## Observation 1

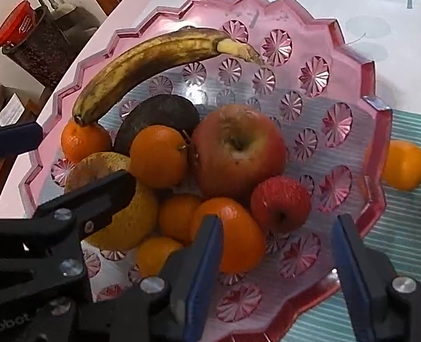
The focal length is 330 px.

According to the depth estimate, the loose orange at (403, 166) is 17.9 cm from the camera.
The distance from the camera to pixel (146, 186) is 21.1 cm.
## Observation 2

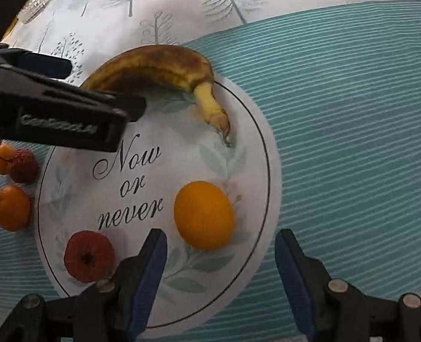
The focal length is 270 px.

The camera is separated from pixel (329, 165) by 14.3 cm.
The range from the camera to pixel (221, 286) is 13.7 cm.
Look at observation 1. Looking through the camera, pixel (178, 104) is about 24.0 cm away.
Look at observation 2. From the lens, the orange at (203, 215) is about 12.8 cm away.
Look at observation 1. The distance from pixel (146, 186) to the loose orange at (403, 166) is 16.7 cm.
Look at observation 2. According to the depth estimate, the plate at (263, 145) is 15.9 cm from the camera.
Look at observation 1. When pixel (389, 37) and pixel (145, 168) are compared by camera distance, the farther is pixel (389, 37).
